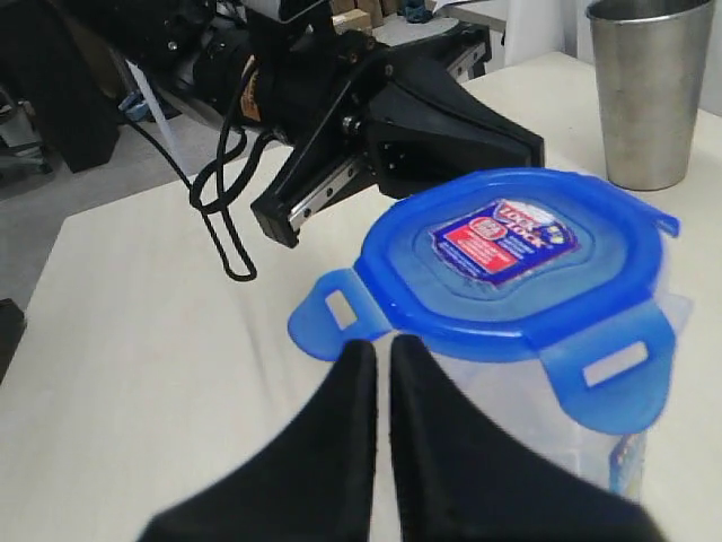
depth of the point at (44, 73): 2927mm
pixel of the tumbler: (645, 90)
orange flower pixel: no orange flower in view
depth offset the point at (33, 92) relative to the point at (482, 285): 2750mm
